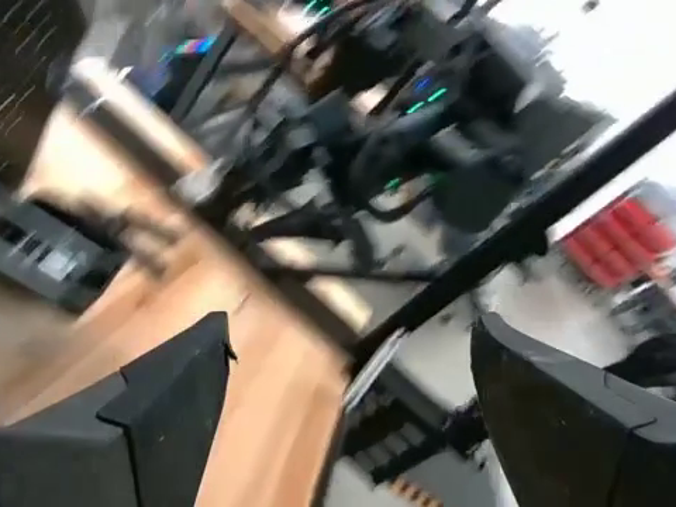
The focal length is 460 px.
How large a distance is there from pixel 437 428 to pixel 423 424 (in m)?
0.027

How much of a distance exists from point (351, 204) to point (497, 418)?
0.985 feet

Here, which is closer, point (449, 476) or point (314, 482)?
point (314, 482)

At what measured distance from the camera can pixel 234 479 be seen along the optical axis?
0.509m

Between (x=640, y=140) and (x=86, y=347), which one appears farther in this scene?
(x=640, y=140)

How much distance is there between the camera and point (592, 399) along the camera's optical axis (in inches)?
2.70

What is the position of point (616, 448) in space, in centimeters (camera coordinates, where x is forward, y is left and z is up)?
(6.3, -3.7, -2.6)

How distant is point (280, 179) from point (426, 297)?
1.286 ft

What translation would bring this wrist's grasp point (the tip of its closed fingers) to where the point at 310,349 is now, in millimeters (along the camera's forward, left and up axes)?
(653, 51, -142)

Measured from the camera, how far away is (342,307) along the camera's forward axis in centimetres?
89.3

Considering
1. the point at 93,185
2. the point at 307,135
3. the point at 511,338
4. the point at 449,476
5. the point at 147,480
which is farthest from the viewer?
the point at 449,476

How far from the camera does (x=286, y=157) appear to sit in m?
0.408

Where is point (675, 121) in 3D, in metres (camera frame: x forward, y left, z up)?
(0.556, -0.395, 0.155)

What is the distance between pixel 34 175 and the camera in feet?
1.953

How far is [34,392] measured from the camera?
421 millimetres

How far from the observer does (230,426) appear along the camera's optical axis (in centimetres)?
55.3

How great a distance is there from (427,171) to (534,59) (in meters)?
0.137

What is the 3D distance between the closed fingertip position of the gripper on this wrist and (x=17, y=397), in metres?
0.442

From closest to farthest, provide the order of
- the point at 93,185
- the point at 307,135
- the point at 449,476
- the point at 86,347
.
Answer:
the point at 307,135, the point at 86,347, the point at 93,185, the point at 449,476

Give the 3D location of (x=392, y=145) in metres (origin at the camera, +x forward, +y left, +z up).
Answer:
(0.372, -0.043, 0.087)

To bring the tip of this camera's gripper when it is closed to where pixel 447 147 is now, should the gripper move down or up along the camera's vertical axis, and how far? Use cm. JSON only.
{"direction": "up", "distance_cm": 10.1}

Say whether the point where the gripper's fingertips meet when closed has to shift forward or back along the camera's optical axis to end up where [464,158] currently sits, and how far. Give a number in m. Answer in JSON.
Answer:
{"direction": "forward", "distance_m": 0.229}

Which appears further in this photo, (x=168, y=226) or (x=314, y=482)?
(x=168, y=226)

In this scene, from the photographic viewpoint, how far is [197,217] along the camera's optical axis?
789mm

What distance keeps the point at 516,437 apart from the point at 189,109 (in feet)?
7.271

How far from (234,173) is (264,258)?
157 millimetres

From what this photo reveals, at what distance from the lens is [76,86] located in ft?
2.599
